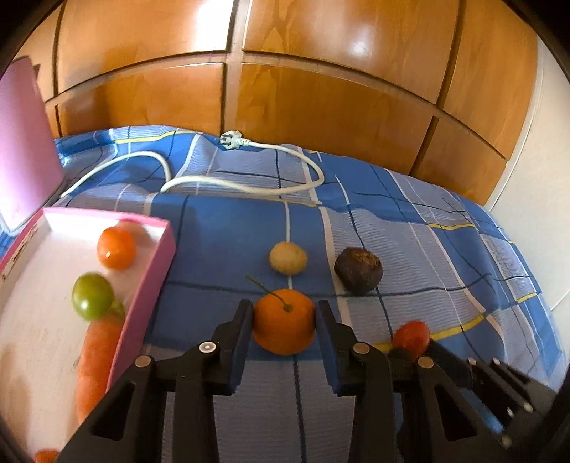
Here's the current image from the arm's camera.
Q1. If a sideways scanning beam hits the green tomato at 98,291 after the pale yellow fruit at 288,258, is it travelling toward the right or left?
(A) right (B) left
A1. (B) left

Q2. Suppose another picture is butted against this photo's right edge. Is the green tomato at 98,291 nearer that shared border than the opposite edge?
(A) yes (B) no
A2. (B) no

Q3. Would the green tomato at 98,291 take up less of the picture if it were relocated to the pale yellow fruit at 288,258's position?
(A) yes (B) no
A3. (A) yes

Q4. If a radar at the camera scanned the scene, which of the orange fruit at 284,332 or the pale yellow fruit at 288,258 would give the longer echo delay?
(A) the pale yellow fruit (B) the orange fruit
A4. (A) the pale yellow fruit

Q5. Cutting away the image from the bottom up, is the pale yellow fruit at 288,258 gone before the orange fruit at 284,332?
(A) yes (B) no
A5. (B) no

